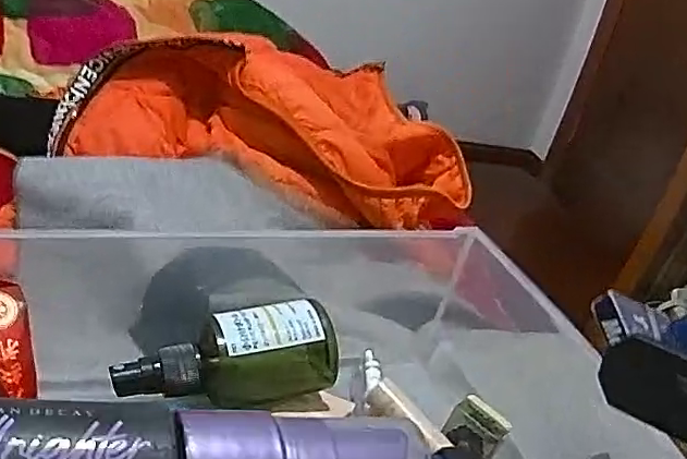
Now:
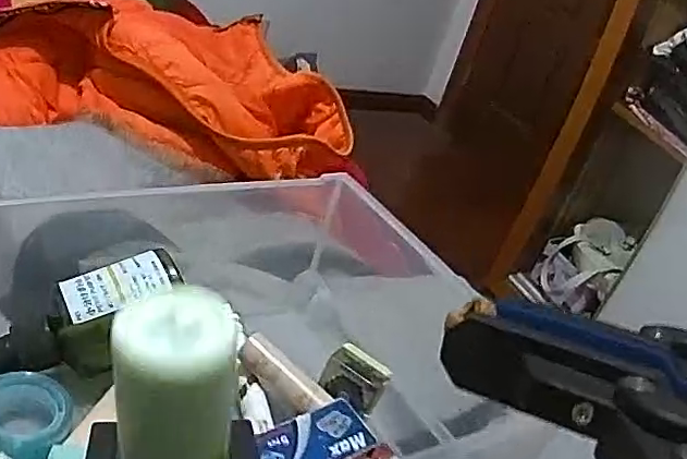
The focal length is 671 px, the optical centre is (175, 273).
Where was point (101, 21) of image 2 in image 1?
[233, 60]
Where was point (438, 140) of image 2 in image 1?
[542, 196]
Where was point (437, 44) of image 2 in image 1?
[544, 98]
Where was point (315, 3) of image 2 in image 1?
[427, 51]
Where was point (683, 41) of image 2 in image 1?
out of view
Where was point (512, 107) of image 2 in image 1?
[615, 166]
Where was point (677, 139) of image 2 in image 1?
out of view
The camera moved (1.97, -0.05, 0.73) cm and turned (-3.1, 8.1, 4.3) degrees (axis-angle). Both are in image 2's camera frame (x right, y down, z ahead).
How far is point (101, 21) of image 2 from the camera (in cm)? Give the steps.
Match in image 1: (233, 60)
Lens distortion: too large to triangulate
Depth by eye ≈ 52.9 cm
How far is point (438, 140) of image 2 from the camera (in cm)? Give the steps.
Match in image 1: (542, 196)
Lens distortion: too large to triangulate
Depth by eye ≈ 237.5 cm
